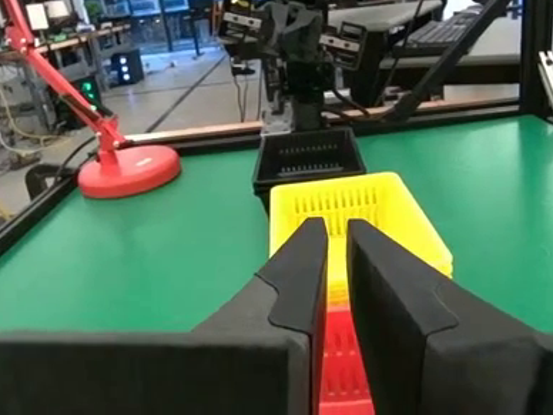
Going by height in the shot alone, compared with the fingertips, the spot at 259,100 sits higher.
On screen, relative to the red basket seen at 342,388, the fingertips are higher.
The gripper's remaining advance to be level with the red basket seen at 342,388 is 0.112 m.
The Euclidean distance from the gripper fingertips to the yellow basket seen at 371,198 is 0.321 m.
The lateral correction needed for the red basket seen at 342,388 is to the right.
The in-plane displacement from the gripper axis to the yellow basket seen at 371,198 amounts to 0.062 m right and 0.120 m down.
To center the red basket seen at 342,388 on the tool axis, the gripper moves 0.019 m right and 0.160 m down.
